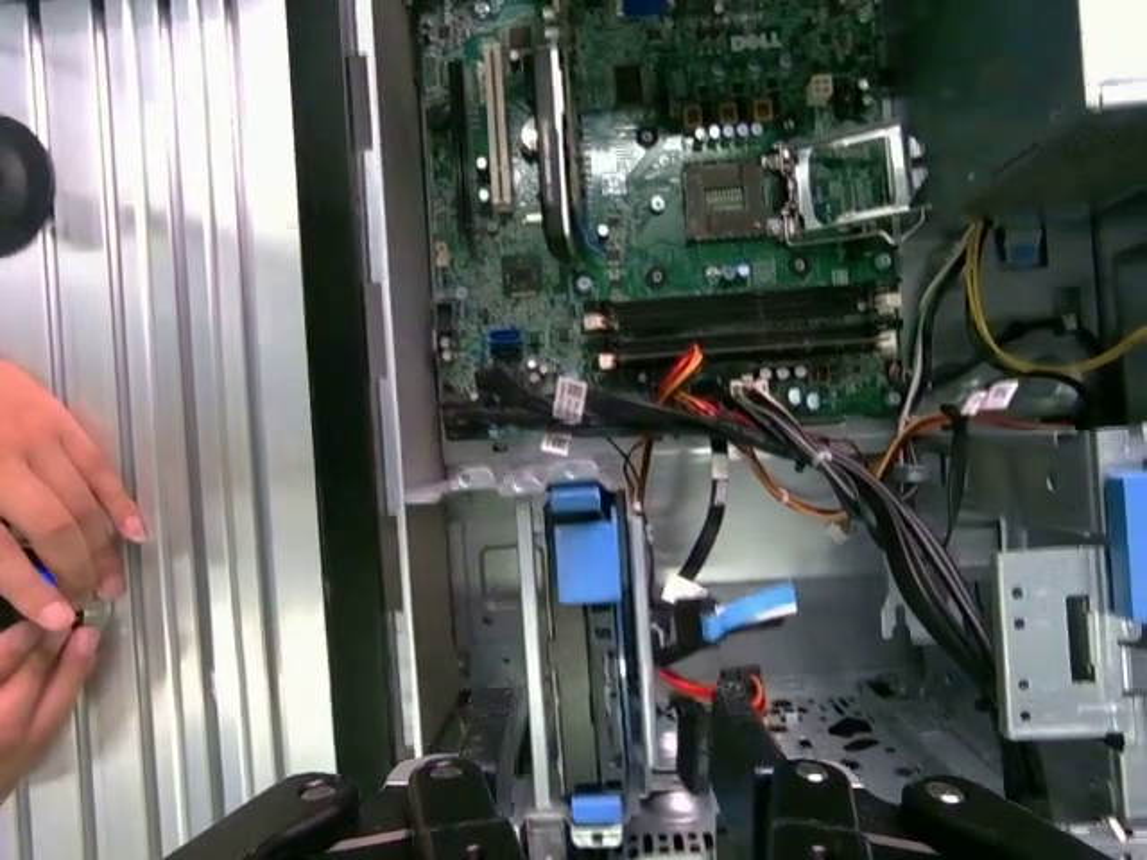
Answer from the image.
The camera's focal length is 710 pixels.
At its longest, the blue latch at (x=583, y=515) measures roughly 4.1 cm.
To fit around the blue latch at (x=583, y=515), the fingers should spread 2.3 cm.
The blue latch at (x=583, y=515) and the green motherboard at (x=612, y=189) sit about 20.9 cm from each other.
